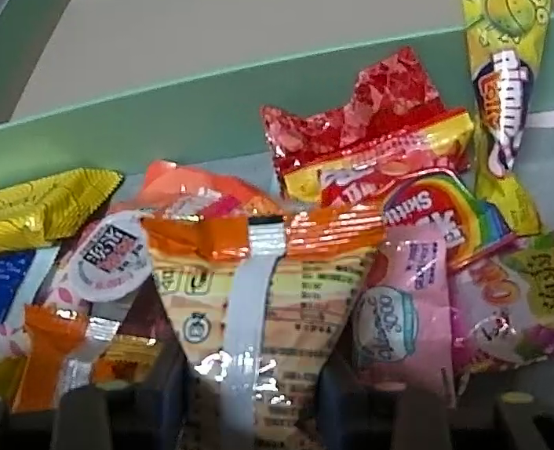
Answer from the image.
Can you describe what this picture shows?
A dark gripper holds an orange-topped snack packet in front of a green-edged container with many colourful sweet and snack wrappers.

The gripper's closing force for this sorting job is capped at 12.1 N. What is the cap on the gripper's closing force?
12.1 N

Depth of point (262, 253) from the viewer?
~14.6 centimetres

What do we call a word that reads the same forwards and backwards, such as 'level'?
It is called a palindrome.

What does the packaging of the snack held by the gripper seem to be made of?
It seems to be made of thin, shiny plastic film.

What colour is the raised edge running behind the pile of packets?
Pale green

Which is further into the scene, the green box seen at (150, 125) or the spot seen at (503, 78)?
the green box

